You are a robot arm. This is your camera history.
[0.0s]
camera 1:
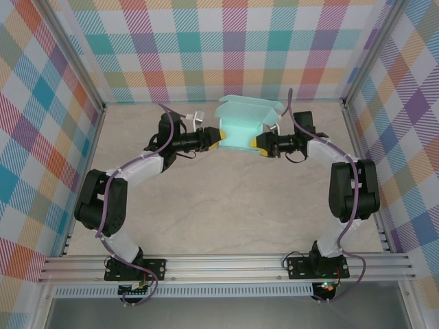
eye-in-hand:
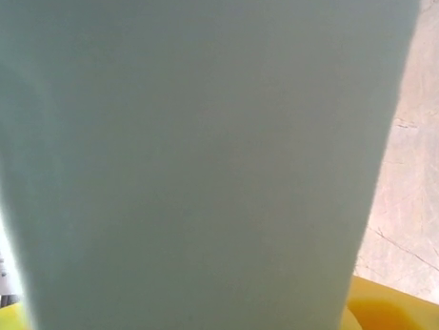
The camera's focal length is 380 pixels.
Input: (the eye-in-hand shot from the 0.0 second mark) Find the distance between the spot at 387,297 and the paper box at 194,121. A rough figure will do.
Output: Close to 5 centimetres.
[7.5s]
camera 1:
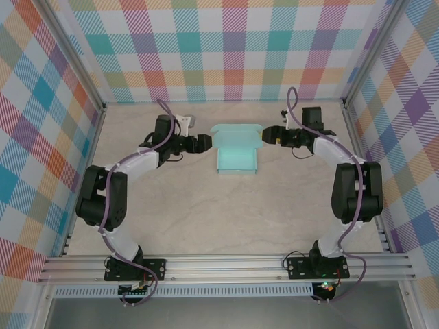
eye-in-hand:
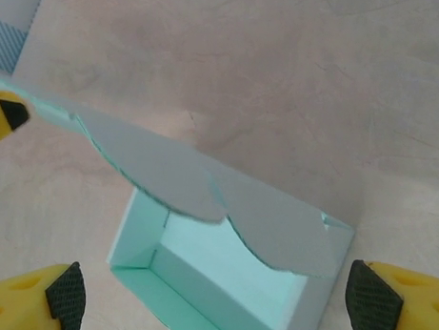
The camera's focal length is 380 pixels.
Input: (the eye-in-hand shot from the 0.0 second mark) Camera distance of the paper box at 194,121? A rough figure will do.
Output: I'd estimate 5 centimetres.
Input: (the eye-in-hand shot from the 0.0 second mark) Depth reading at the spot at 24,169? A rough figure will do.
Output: 5 centimetres or so.
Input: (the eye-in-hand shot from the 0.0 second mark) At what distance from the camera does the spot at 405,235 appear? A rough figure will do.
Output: Maybe 26 centimetres.
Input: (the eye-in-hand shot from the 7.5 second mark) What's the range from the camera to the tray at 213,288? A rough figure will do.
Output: Roughly 27 centimetres from the viewpoint.
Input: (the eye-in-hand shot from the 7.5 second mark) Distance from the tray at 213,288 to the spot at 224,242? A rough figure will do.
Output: 3 centimetres or so.
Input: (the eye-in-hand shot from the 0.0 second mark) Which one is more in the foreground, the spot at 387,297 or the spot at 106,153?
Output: That's the spot at 106,153.
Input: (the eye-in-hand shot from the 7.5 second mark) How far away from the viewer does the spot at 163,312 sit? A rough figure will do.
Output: Approximately 26 centimetres.
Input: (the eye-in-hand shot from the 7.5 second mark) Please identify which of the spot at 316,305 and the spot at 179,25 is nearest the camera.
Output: The spot at 316,305, I think.
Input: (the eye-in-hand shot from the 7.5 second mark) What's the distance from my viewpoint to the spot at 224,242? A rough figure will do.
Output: Estimated at 27 centimetres.
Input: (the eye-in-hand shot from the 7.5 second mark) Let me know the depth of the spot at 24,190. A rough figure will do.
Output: Its depth is about 52 centimetres.
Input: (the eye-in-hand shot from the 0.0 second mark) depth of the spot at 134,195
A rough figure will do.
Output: Approximately 5 centimetres.
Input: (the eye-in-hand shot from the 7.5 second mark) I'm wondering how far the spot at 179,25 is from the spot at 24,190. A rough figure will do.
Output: About 33 centimetres apart.
